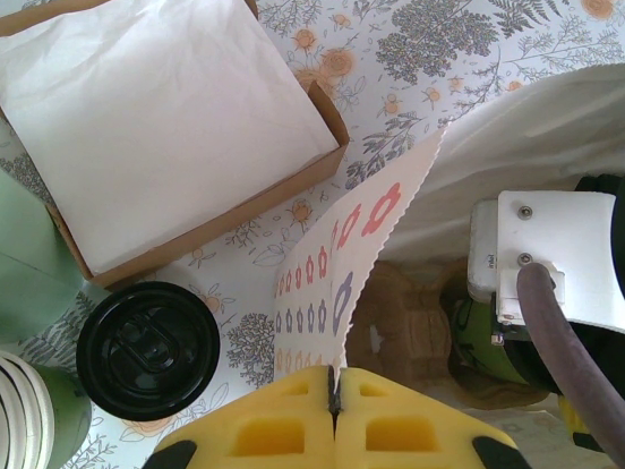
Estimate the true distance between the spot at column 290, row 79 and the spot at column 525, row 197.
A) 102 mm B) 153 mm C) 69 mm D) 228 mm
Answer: D)
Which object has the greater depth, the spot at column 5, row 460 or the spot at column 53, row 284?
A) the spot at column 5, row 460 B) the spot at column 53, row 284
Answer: B)
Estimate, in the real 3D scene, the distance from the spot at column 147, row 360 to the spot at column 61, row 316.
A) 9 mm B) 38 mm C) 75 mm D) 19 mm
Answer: C)
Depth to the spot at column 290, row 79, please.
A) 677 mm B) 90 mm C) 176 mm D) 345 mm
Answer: D)
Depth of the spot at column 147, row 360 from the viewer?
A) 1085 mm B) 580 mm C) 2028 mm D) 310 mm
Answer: D)
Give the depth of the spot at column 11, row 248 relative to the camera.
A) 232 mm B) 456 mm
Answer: A)
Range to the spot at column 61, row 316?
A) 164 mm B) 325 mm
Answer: B)
